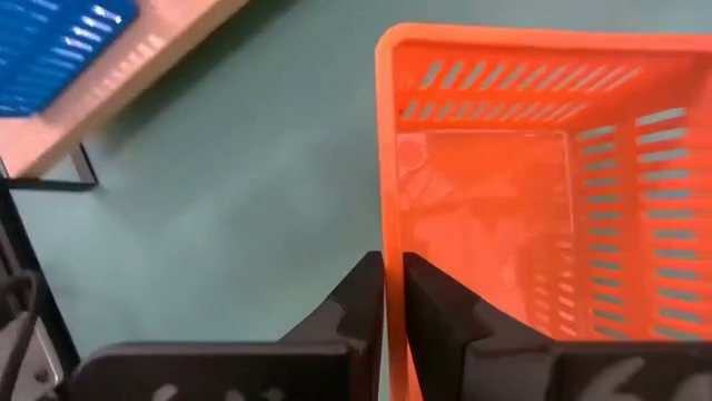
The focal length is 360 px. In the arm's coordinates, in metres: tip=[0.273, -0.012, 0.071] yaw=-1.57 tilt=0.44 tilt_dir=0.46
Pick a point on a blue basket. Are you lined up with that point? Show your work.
Blue basket: at (58, 32)
Where the gripper would land: (410, 247)
Gap right in the image ≈ -0.149 m
Gap up in the image ≈ 0.097 m
Image right, in the arm's axes = (cos(yaw), sin(yaw)) = (cos(-1.57), sin(-1.57)) = (0.001, -1.000)
Image up, in the arm's axes = (-sin(yaw), cos(yaw)) = (1.000, 0.001)
Move = gap right × image right + gap up × image up = -0.149 × (0.001, -1.000) + 0.097 × (1.000, 0.001) = (0.097, 0.149) m
Target = tip + move = (0.273, -0.012) + (0.097, 0.149) = (0.370, 0.137) m
Distance to move = √(0.097² + 0.149²) = 0.178 m
Lined up (within 0.02 m)? 0.178 ≥ 0.02, so no
